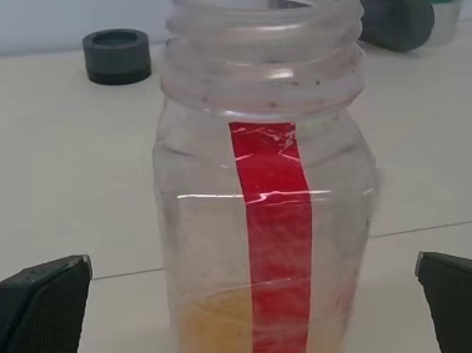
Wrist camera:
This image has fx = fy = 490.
The physical width of the cap seen at (118, 53) comes out to 0.06 m.
Between the cap seen at (118, 53) and the red stripe label seen at (275, 190), the more distant from the lens is the cap.
